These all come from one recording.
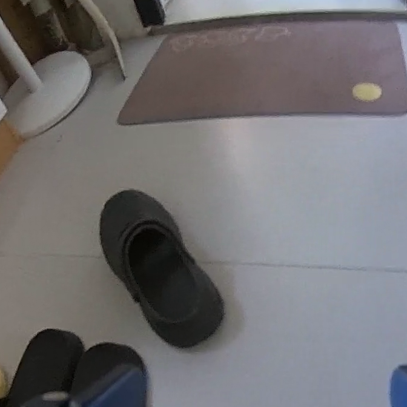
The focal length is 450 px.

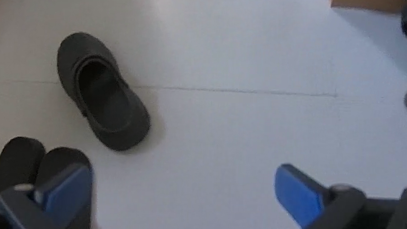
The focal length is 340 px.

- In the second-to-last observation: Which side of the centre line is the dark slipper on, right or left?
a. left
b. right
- a. left
